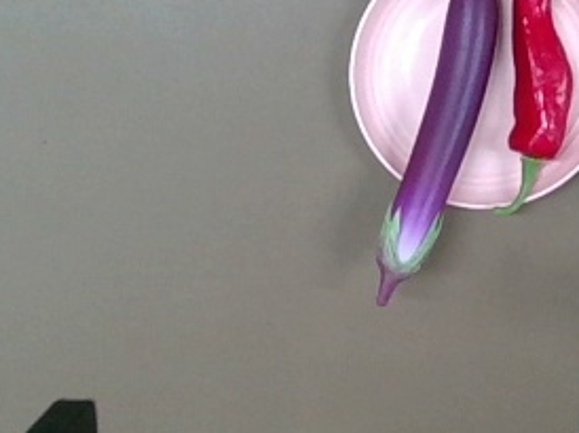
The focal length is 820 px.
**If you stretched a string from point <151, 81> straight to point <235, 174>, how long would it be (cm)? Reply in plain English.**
About 9.8 centimeters apart.

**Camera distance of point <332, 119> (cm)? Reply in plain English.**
Its depth is about 63.3 centimeters.

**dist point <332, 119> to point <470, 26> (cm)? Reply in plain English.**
~13.7 centimeters

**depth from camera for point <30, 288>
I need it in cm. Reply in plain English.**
70.5 centimeters or so.

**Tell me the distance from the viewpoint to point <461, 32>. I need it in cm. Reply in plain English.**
Estimated at 54.8 centimeters.

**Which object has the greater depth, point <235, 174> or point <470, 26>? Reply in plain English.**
Point <235, 174> is the farther one.

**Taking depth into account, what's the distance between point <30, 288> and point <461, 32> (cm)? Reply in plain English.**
Around 40.7 centimeters.

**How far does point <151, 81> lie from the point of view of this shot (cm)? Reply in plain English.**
The depth is 65.1 centimeters.

